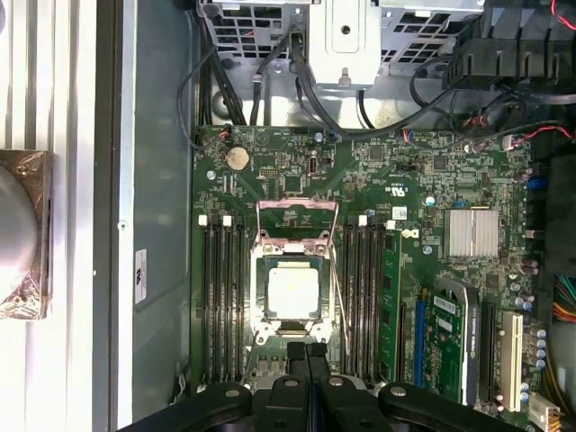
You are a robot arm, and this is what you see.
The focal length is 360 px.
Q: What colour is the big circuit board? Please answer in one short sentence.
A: The circuit board is green.
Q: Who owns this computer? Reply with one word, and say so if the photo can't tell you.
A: Unknown
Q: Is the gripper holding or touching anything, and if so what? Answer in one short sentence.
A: The black gripper doesn't appear to be holding anything, though I can't tell whether its tips touch the board.
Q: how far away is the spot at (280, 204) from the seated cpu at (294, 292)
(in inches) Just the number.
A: 3.0
